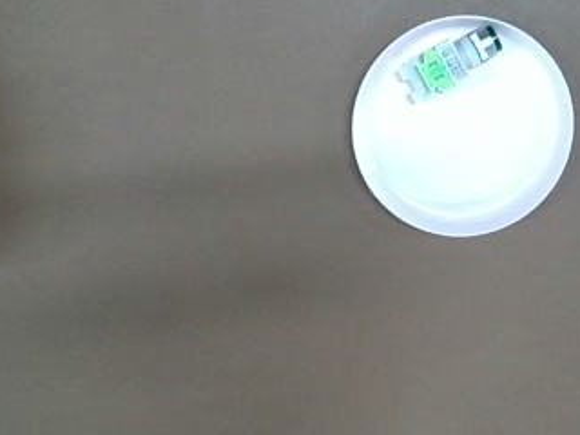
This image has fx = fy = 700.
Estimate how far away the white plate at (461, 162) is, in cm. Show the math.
Real size ≈ 18.4 cm
Opposite edges: (384, 204), (541, 47)
Size in pixels = √((541 - 384)² + (204 - 47)²) = 222 px
Distance = focal length × real size / size in pixels = 700 × 18.4 / 222 = 58.0 cm
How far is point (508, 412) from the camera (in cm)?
65.7
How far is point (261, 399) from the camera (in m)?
0.66
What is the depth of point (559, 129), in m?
0.59
